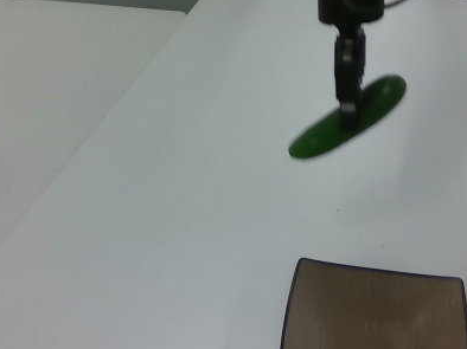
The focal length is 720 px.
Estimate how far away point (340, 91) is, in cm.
84.2
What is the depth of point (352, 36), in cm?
82.1
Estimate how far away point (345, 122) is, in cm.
87.2
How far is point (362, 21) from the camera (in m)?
0.82
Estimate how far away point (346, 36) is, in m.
0.82
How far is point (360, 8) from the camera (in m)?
0.81
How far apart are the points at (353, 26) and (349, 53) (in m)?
0.03
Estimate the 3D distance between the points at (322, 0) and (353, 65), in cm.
8.6
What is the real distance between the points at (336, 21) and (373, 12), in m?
0.04
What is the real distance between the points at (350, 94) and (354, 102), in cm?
3.1
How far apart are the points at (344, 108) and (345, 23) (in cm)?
10.4
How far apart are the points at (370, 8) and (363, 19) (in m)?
0.01
